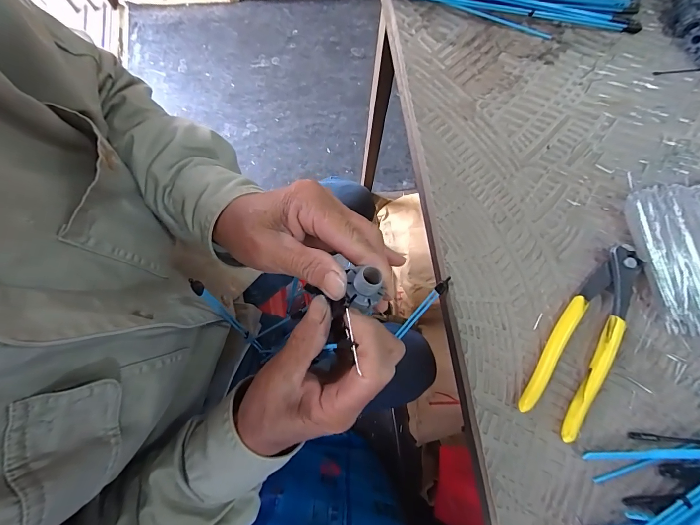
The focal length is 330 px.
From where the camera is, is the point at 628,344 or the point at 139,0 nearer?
the point at 628,344

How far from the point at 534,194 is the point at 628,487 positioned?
0.243 metres

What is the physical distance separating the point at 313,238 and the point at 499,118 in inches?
9.40

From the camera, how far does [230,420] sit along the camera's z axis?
213 millimetres

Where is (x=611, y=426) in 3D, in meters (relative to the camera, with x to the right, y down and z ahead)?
(0.207, 0.130, 0.262)

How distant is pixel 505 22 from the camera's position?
34.5 cm

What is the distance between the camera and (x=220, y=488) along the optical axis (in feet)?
0.734

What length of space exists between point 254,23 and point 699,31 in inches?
53.10

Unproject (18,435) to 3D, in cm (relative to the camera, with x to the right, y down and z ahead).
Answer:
(-15.6, 8.1, 15.5)

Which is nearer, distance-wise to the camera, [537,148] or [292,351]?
[292,351]

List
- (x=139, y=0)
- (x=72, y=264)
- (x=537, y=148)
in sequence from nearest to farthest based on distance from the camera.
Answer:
(x=72, y=264)
(x=537, y=148)
(x=139, y=0)

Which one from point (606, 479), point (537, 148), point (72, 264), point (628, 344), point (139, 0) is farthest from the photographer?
point (139, 0)

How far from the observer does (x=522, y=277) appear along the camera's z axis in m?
0.287

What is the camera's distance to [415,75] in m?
0.330

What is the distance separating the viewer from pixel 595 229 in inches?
11.82

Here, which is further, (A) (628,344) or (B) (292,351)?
(A) (628,344)

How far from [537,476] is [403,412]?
2.010 feet

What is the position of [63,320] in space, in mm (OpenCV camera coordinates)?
(-141, 28, 162)

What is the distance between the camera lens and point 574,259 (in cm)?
29.2

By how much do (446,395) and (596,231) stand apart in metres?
0.613

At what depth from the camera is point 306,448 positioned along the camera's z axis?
2.684 feet

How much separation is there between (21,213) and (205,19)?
1.426 metres

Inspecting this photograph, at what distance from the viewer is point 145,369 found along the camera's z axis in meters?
0.225
